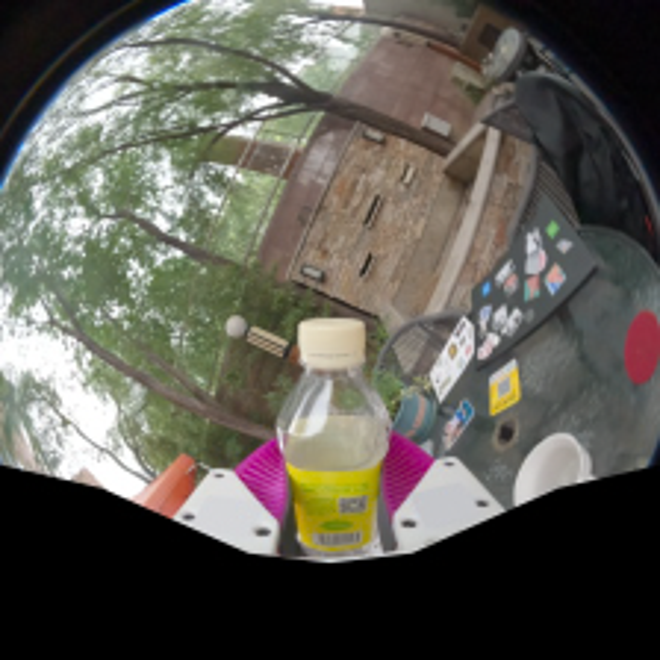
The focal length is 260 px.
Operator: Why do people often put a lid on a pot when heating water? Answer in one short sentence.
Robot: The lid traps heat, so the water boils faster.
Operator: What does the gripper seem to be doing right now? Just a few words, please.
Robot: Holding a plastic bottle
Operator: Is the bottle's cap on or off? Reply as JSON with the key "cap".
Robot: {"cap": "on"}
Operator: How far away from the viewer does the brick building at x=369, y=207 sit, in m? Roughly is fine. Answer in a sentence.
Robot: It's about 3.0 metres away.
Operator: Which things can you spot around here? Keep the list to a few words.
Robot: Bottle, stickers, white cup, table, trees, building
